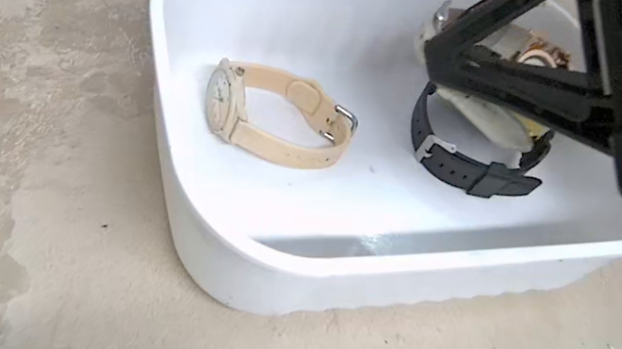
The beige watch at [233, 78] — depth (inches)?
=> 11.8
